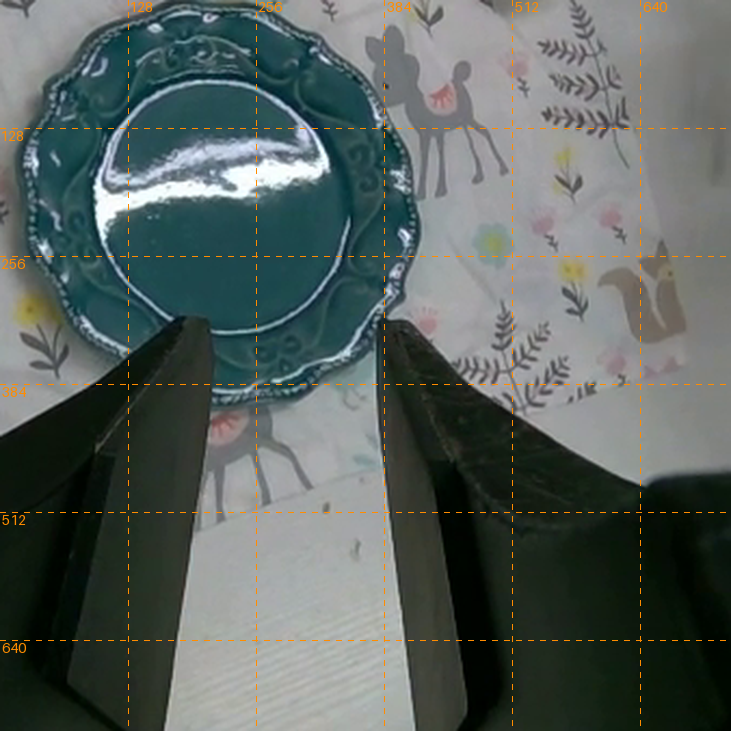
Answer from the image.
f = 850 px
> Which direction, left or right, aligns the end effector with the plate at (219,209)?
Left.
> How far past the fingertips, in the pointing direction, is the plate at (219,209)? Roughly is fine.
Approx. 202mm.
